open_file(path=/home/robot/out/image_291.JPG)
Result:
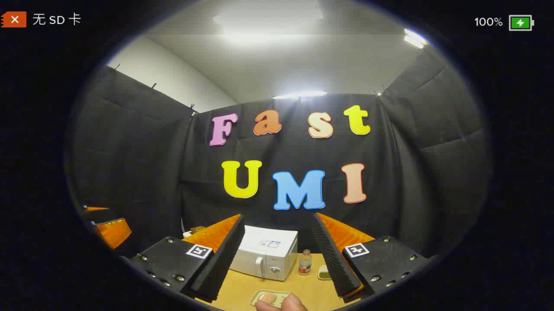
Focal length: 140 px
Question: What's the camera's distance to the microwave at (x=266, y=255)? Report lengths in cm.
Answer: About 41.3 cm.

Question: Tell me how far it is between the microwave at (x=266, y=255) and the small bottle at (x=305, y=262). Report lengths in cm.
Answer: About 19.1 cm.

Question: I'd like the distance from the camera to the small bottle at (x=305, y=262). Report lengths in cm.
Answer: About 43.6 cm.

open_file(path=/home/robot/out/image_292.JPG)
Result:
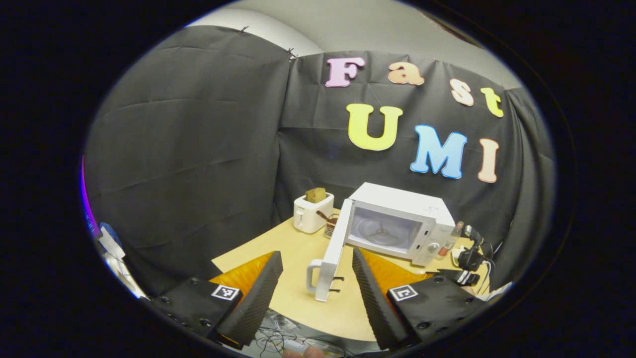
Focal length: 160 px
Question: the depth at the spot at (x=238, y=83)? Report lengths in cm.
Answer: About 70.6 cm.

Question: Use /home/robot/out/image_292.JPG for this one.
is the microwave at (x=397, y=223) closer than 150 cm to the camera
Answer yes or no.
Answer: Yes.

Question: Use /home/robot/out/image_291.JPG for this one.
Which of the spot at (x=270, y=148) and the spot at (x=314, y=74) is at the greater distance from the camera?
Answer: The spot at (x=314, y=74).

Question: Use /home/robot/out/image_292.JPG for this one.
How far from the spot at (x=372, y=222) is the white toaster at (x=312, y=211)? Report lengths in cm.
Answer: About 35.6 cm.

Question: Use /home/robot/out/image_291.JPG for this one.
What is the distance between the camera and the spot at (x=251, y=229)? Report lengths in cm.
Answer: About 67.3 cm.

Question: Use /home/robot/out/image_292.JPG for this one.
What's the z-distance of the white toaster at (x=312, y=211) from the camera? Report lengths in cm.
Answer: About 72.0 cm.

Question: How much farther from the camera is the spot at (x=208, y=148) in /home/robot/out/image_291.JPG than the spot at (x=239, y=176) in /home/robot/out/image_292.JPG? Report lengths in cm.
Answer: 23.1 cm.

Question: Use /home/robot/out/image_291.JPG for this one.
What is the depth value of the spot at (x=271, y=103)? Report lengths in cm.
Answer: About 114.1 cm.

